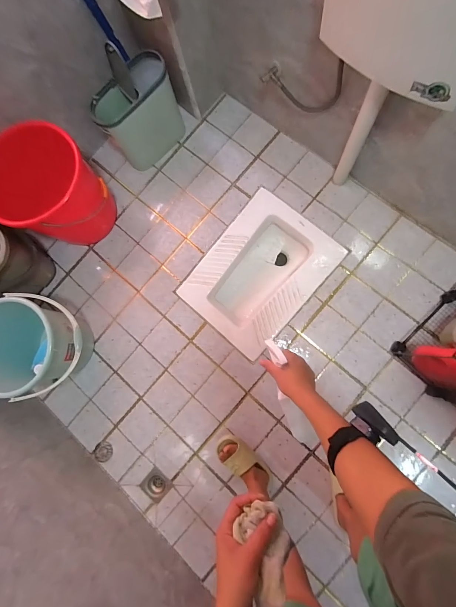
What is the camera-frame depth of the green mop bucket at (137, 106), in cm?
106.8
